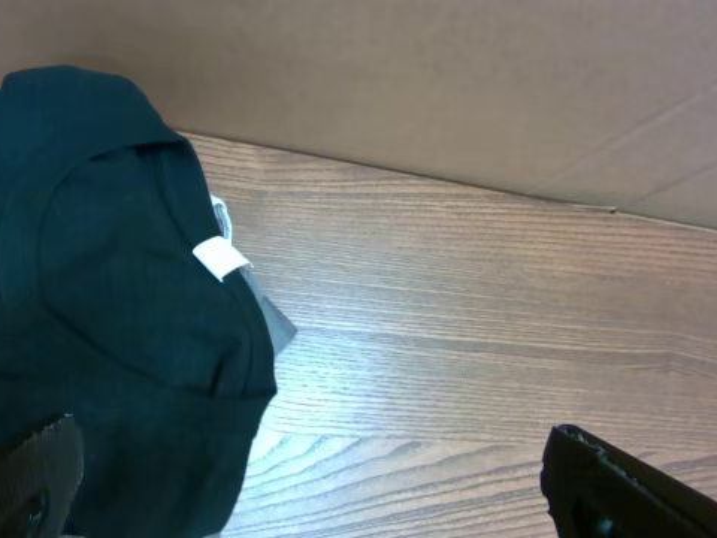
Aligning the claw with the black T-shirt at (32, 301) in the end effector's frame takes 15 cm left and 5 cm down.
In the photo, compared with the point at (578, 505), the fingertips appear higher.
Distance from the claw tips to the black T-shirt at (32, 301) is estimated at 21 cm.
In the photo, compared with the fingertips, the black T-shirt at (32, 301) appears higher.
